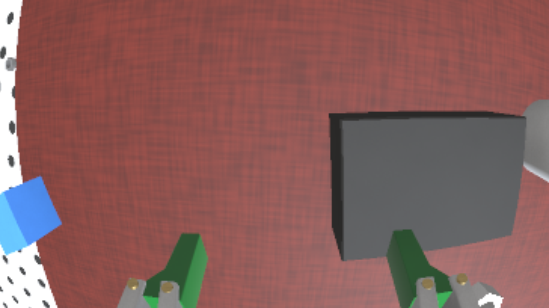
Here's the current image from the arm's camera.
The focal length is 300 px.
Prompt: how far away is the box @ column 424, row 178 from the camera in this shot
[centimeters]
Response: Roughly 12.4 cm.

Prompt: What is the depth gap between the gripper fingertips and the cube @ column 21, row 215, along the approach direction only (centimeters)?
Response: Roughly 1.1 cm.

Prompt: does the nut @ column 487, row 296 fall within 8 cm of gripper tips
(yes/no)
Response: No.

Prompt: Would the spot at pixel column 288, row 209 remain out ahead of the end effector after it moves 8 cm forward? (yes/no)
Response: No.

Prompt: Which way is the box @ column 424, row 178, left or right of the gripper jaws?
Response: Right.

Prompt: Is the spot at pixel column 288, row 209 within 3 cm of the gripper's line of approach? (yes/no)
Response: Yes.

